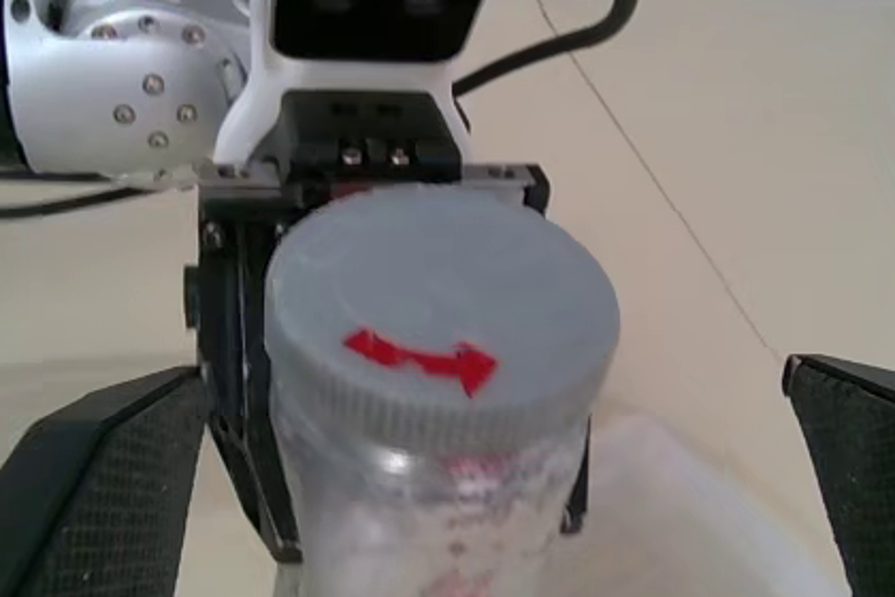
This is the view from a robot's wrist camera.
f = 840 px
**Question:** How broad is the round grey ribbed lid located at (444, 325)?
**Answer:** 4.4cm

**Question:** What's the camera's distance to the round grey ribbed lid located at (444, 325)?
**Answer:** 10.2cm

